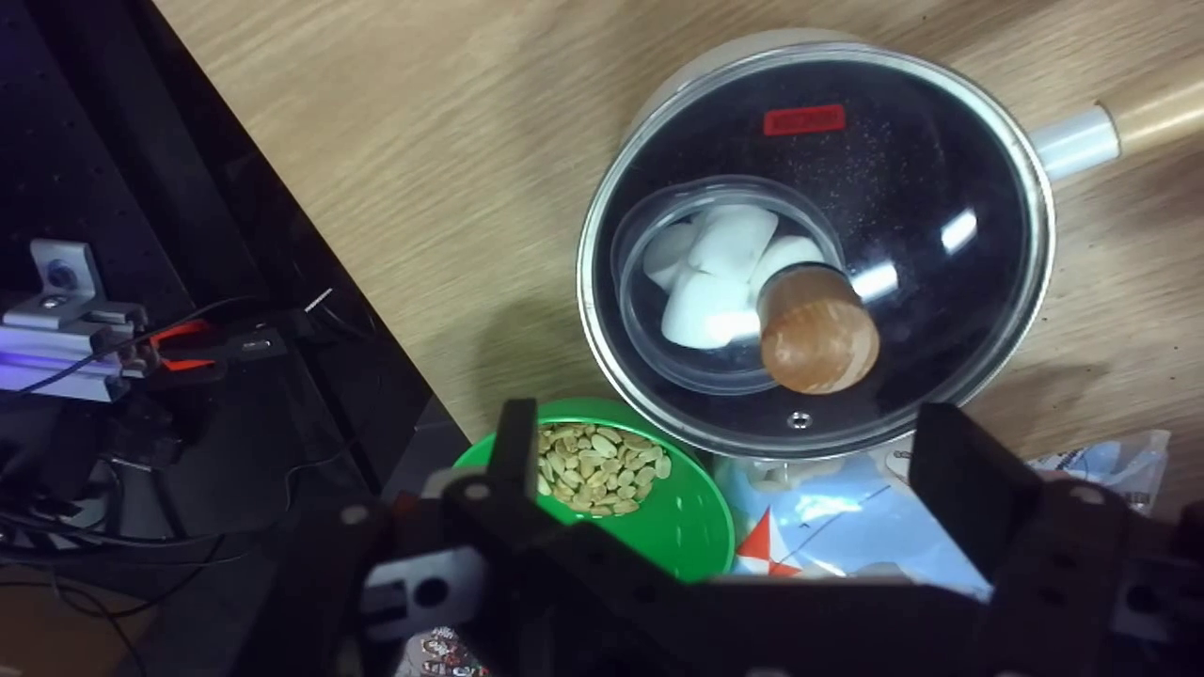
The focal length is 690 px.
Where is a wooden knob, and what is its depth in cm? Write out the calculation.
Pixel: (818, 339)
Endpoints: (793, 266), (835, 392)
Span in the image = sqrt((835 - 793)**2 + (392 - 266)**2) = 133 px
Physical span ~ 4.3 cm
Distance = focal length * physical span / span in the image = 690 * 4.3 / 133 = 22.3 cm
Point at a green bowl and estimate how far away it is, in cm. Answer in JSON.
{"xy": [691, 515], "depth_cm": 37.1}
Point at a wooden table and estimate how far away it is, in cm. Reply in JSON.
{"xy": [451, 169], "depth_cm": 33.7}
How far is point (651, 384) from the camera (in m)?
0.275
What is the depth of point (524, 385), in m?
0.389
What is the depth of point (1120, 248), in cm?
31.5
